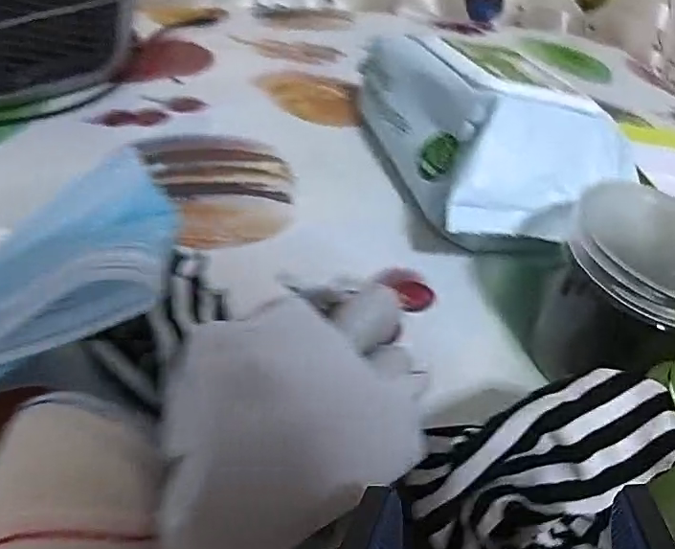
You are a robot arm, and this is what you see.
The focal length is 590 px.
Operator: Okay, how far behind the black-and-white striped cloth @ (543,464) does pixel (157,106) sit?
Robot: 8.0 inches.
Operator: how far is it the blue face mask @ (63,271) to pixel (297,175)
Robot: 6.3 inches.
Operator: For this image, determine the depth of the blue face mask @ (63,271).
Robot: 5.6 inches.
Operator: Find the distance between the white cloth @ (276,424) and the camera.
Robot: 5.0 inches.
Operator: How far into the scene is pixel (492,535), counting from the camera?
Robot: 5.1 inches.
